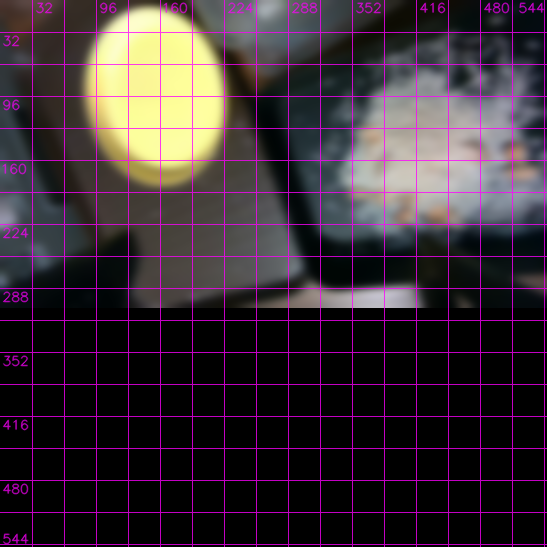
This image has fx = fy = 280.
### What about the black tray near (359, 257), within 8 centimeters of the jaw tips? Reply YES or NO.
NO.

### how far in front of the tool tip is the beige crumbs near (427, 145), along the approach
Approx. 13.7 centimeters.

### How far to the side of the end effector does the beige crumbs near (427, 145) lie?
Right by 12.7 centimeters.

